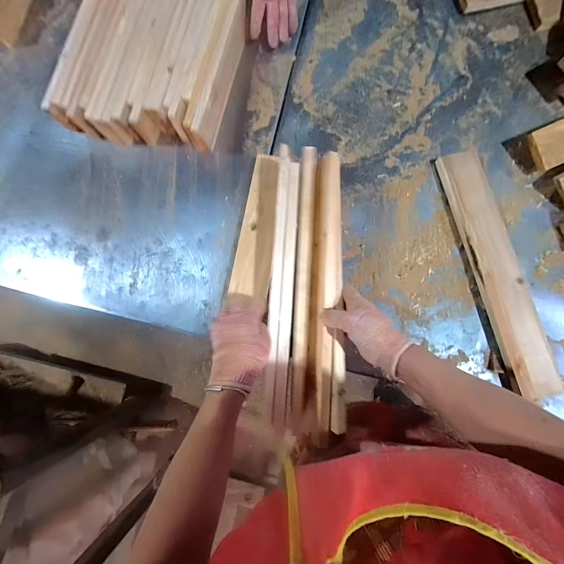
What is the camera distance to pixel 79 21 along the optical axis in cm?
62.0

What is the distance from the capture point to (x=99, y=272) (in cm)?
62.2

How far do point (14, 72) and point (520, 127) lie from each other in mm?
1230

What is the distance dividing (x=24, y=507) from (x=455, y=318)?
3.561ft

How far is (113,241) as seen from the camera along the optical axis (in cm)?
63.5

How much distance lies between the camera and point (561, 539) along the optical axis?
0.16 meters

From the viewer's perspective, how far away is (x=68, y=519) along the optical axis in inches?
32.98

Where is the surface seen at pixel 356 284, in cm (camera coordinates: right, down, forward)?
(15.4, 0.6, 58.1)

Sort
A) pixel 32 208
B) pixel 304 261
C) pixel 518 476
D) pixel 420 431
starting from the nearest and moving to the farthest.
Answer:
1. pixel 518 476
2. pixel 304 261
3. pixel 420 431
4. pixel 32 208

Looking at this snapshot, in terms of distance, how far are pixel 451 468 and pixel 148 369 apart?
1360mm

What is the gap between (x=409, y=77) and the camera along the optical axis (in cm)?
65.3

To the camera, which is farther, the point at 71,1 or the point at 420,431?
the point at 71,1

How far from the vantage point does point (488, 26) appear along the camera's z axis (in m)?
0.67

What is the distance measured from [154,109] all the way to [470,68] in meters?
0.72

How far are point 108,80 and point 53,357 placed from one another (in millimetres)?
1085

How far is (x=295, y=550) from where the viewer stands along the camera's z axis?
186mm

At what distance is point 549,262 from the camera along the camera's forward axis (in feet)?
1.90

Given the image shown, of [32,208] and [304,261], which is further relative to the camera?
[32,208]

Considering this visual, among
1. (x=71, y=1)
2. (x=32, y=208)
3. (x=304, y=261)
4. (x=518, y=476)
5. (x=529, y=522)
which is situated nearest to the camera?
(x=529, y=522)

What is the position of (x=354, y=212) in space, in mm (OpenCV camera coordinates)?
(157, -150, 606)

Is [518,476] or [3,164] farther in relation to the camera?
[3,164]

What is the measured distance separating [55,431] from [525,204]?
1.56 meters

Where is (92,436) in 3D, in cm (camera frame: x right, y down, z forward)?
(-62.0, 50.5, 91.7)
